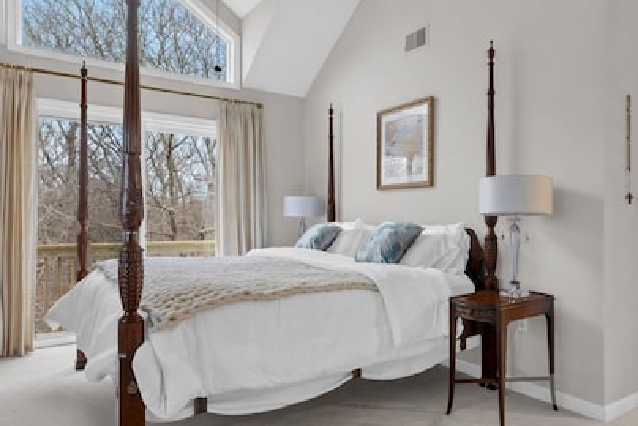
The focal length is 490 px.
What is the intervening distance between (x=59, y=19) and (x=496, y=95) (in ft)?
12.8

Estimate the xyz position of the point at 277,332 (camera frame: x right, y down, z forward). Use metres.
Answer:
(-0.19, 0.56, 2.31)

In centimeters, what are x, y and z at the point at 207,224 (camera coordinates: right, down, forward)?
(-114, 13, 526)

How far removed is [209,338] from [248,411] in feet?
1.50

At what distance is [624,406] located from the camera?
103 inches

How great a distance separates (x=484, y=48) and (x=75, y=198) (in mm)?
3818

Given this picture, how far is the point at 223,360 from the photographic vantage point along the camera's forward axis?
7.08 ft

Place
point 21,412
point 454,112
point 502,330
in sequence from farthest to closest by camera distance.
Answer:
1. point 454,112
2. point 21,412
3. point 502,330

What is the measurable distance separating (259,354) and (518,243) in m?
1.65

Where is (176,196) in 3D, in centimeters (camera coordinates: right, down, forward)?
(-143, -17, 513)

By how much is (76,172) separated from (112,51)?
1197 mm

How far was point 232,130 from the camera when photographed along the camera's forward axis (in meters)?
5.20

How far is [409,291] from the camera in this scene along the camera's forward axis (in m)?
2.74

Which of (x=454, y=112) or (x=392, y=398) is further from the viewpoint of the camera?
(x=454, y=112)

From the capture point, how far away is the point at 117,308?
7.89ft

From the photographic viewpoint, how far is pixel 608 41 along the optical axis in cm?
258

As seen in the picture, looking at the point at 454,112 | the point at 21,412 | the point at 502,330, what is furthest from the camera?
the point at 454,112

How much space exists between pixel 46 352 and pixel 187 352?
9.11ft

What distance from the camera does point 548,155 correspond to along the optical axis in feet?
9.37

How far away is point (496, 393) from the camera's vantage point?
298cm

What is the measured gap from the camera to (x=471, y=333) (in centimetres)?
302

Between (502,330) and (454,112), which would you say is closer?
(502,330)
